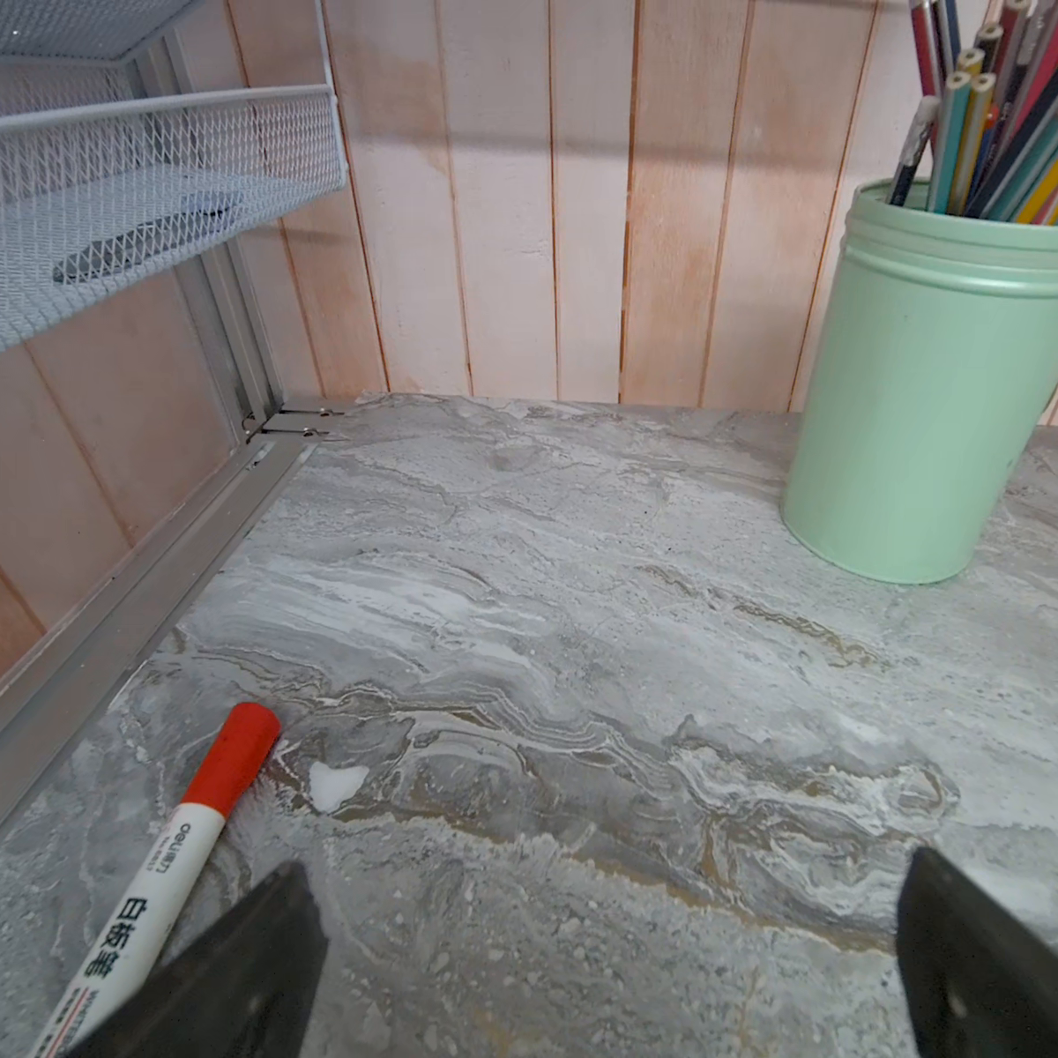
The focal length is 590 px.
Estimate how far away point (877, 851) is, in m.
0.200
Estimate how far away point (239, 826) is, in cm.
19.9
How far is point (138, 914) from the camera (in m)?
0.169
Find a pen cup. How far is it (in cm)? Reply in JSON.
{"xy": [960, 302], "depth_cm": 22.5}
